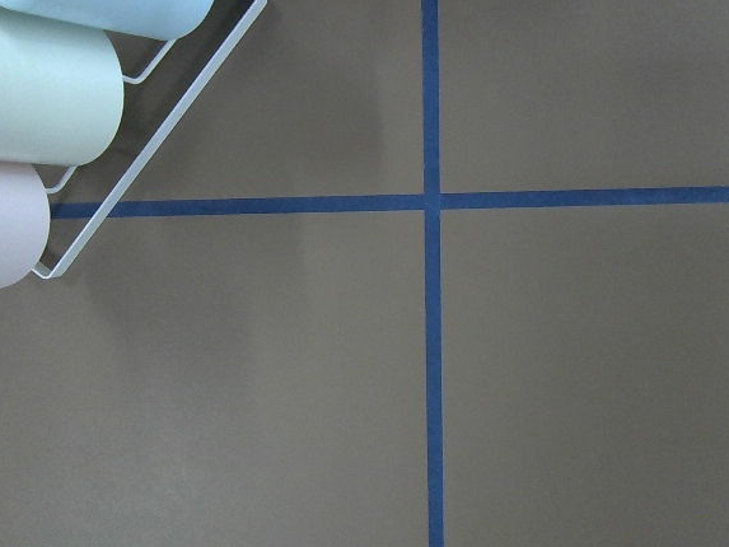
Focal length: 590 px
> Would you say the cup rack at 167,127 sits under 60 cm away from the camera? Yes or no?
yes
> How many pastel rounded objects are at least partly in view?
There are three of them.
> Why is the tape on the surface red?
It isn't red; it's blue.
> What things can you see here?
There are pastel, rounded cup-like objects in a white rack, and crossing strips of tape on a brownish-grey surface.
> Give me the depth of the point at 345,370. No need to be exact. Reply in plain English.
Seen from the camera, the point at 345,370 lies at a depth of 38 cm.
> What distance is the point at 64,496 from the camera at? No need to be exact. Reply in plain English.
The range from the camera to the point at 64,496 is 41 cm.
